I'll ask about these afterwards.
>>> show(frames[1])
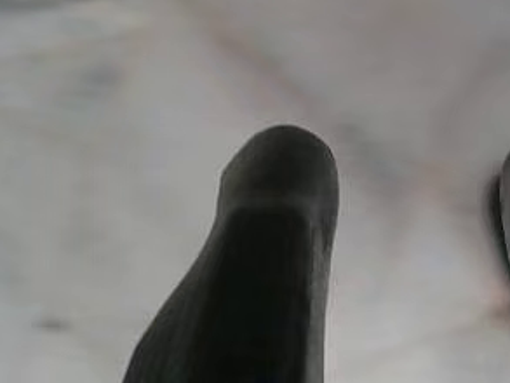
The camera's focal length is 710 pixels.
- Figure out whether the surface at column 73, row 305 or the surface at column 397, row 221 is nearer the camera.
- the surface at column 397, row 221
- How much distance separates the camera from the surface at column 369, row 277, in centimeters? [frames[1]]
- 61.8 centimeters
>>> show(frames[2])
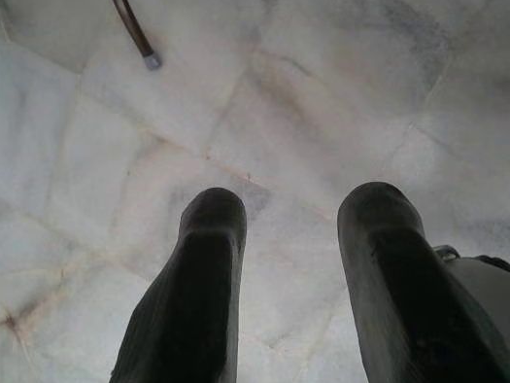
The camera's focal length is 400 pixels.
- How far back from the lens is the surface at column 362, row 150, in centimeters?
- 59.3 centimeters
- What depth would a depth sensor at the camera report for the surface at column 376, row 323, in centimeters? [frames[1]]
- 62.1 centimeters
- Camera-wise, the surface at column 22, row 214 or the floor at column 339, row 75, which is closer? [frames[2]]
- the floor at column 339, row 75
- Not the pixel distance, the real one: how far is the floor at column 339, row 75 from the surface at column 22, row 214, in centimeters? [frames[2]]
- 62.8 centimeters
